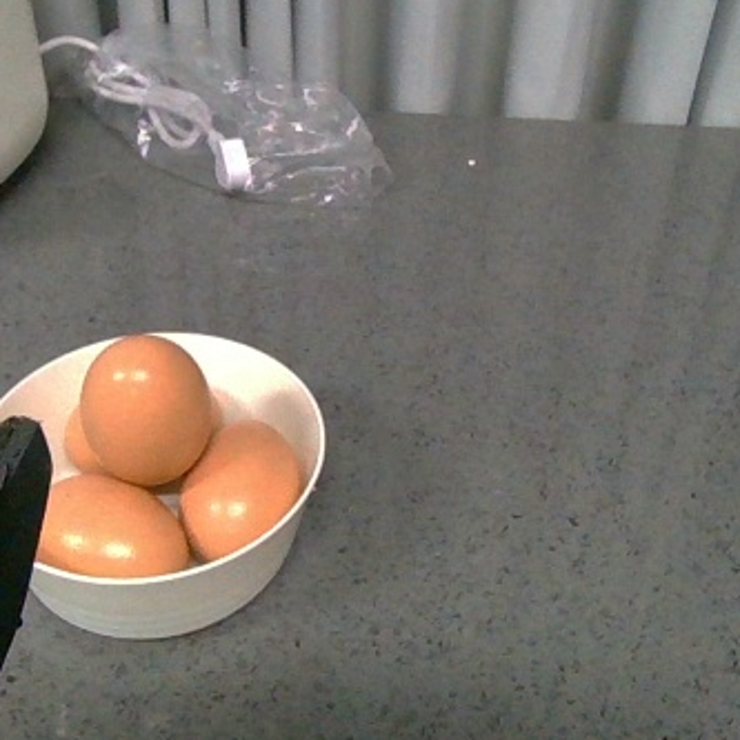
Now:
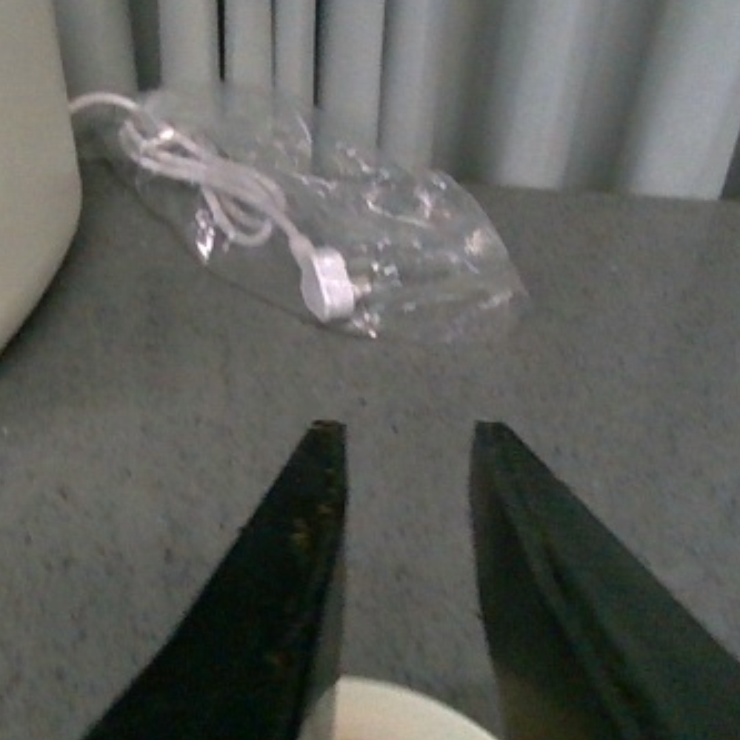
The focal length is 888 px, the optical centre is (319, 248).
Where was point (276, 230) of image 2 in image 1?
[200, 133]
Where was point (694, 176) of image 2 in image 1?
[551, 99]
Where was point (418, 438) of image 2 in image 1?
[288, 258]
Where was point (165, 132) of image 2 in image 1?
[119, 67]
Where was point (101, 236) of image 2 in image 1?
[66, 145]
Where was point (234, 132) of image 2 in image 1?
[173, 64]
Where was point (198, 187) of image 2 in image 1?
[144, 107]
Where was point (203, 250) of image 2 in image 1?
[143, 149]
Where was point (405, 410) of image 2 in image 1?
[283, 243]
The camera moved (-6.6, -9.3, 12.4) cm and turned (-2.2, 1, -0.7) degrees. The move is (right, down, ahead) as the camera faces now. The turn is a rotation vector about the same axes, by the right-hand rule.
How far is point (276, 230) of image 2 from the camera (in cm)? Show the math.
Match in image 1: (200, 133)
Lens distortion: small
Corrected for the turn = (200, 133) rotated by (2.2, -1, 0.7) degrees = (185, 96)
Parallax in y = 96 - 230 = -134 px
Pixels from centre = 96 - 248 = -152 px
Depth = (focal length * move down - pixels from centre * move ahead) / parallax = (888 * (-9.3) - (-152) * 12.4) / (-134) = (-8258.4 - (-1884.8)) / (-134) = -6373.6 / (-134) = 47.6 cm
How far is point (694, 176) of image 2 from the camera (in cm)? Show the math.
Match in image 1: (551, 99)
Lens distortion: small
Corrected for the turn = (551, 99) rotated by (2.2, -1, 0.7) degrees = (538, 67)
Parallax in x = 538 - 694 = -156 px
Pixels from centre = 538 - 319 = 219 px
Depth = (focal length * move right - pixels from centre * move ahead) / parallax = (888 * (-6.6) - 219 * 12.4) / (-156) = (-5860.8 - 2715.6) / (-156) = -8576.4 / (-156) = 55.0 cm
